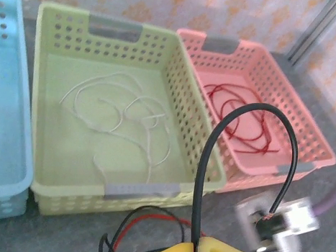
the green basket seen at [114, 26] depth value: 43.5 centimeters
the green basket seen at [114, 26] width (real): 21.1 centimeters
the pink basket seen at [221, 45] camera distance: 54.9 centimeters
